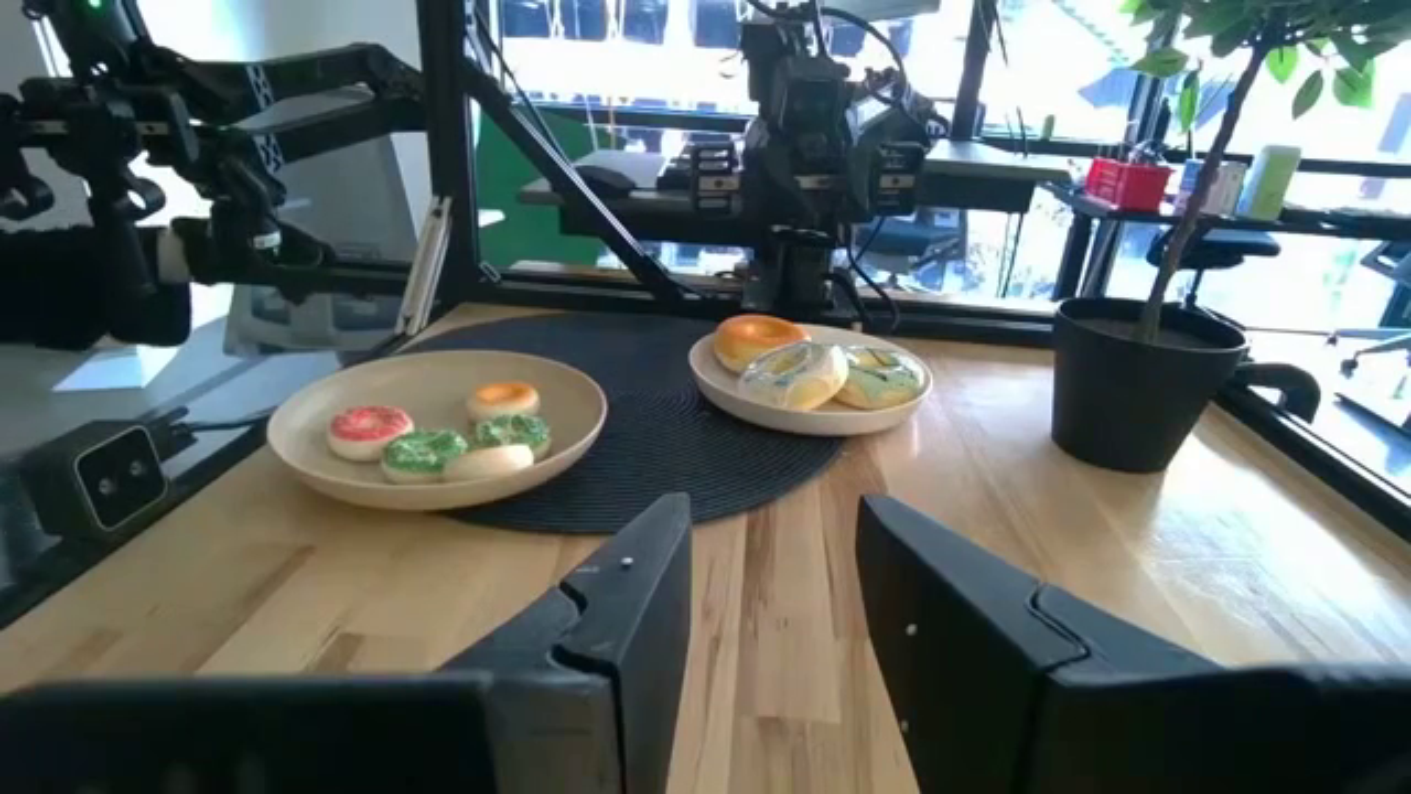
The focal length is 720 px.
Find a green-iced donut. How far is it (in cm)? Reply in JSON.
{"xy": [419, 453], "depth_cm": 40.5}
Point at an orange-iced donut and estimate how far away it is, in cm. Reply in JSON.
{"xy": [752, 334], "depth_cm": 59.2}
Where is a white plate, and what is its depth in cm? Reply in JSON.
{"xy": [834, 420], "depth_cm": 49.7}
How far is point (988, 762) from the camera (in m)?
0.067
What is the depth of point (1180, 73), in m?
0.435
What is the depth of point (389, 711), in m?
0.035
